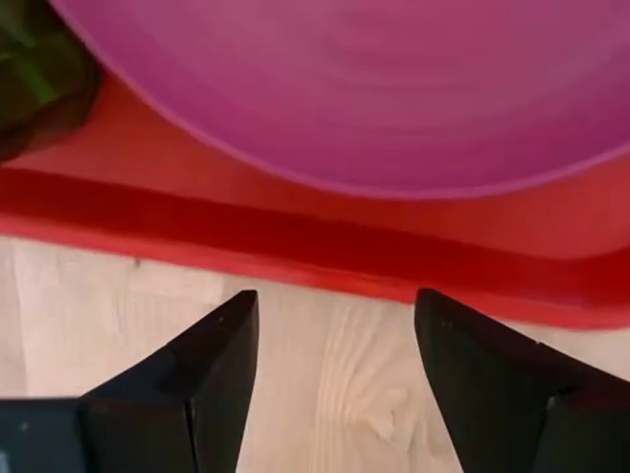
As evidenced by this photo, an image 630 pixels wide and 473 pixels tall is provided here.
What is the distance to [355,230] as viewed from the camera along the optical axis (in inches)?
6.12

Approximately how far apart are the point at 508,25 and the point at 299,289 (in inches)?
4.40

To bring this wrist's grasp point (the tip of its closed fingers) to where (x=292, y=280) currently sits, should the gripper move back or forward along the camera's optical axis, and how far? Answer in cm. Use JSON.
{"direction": "forward", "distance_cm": 3.0}

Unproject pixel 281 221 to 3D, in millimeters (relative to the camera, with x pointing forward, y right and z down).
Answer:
(154, -12, -5)

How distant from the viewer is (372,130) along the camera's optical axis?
0.13m

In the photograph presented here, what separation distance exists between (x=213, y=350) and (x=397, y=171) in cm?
7.8

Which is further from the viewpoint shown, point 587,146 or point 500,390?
point 587,146

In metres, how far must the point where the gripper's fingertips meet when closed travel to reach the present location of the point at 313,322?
0.06

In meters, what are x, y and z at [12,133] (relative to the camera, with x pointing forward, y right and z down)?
(0.111, -0.081, -0.028)

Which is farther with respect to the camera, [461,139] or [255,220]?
[255,220]

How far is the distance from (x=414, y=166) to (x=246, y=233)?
0.06 metres

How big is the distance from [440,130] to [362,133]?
0.02 metres

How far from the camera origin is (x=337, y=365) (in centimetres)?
17.4

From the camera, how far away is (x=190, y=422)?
0.195 ft

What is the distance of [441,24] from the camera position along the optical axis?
131 millimetres

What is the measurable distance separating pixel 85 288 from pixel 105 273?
0.036 ft

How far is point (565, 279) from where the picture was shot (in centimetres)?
15.0

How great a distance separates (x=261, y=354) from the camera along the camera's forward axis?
0.568ft

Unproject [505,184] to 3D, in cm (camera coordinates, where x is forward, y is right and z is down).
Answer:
(12.0, 5.3, -1.4)

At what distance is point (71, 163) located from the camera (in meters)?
0.15

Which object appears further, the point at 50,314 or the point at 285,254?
the point at 50,314

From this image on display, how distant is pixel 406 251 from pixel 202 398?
0.10 metres

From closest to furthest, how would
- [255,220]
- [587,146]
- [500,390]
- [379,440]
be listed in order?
[500,390], [587,146], [255,220], [379,440]

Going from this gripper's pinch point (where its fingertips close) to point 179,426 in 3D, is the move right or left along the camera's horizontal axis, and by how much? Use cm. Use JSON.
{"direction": "left", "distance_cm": 2.4}

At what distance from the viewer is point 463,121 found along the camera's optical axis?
0.434ft

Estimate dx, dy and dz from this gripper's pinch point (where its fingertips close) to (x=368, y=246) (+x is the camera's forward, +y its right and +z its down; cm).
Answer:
(4.2, 1.3, -1.7)

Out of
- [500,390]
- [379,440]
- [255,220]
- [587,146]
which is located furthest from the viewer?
[379,440]
